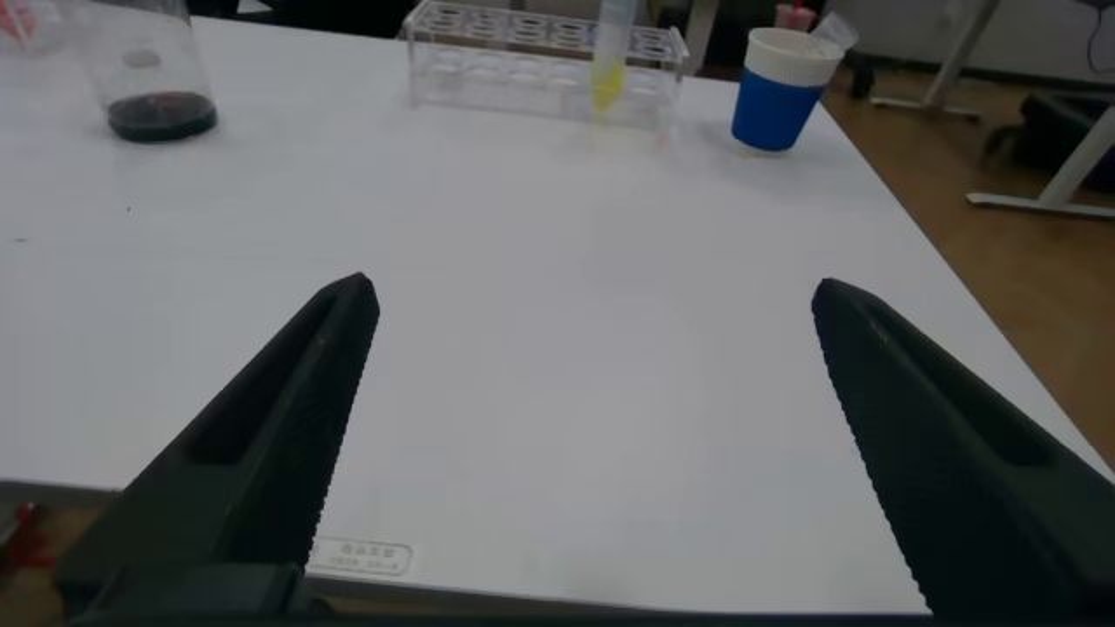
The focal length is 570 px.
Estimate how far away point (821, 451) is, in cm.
27.9
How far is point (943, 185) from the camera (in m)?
2.16
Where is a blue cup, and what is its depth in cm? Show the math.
Pixel: (791, 61)
Edge pixels: (740, 82), (817, 98)
Size in pixels = sqrt((817 - 740)^2 + (98 - 82)^2) = 79 px
Actual size: about 6.4 cm
Distance = focal length * actual size / size in pixels = 570 * 6.4 / 79 = 46.2 cm
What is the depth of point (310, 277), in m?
0.33
